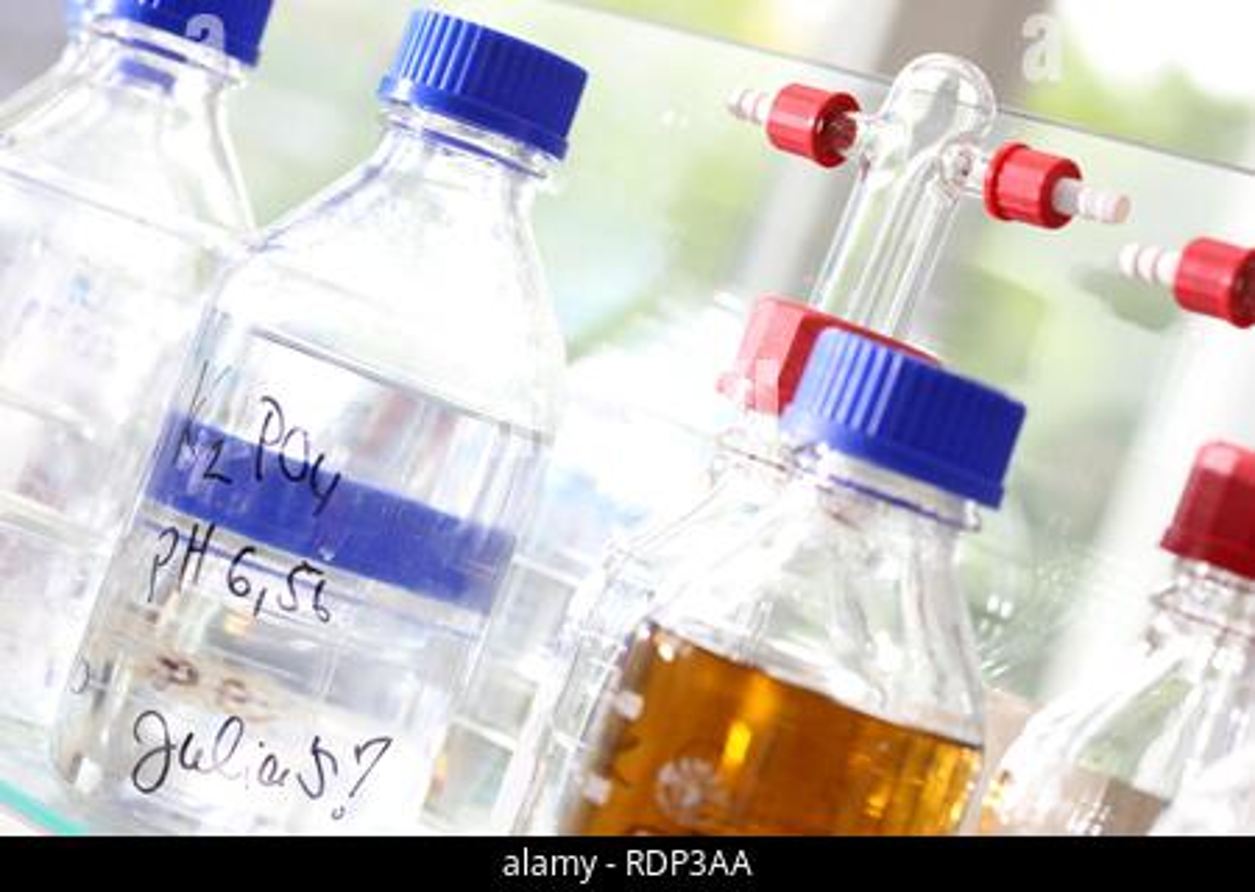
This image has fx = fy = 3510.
Quick one: depth of the clear glass bottle at (341, 475)?
a: 289 millimeters
b: 924 millimeters
c: 517 millimeters
Answer: b
Is the point at (54, 333) located more distant from the camera compared to the blue bottle cap at (904, 416)?
a: Yes
b: No
Answer: a
Quick one: depth of the red bottle cap at (785, 352)?
a: 316 millimeters
b: 1565 millimeters
c: 538 millimeters
d: 918 millimeters
Answer: d
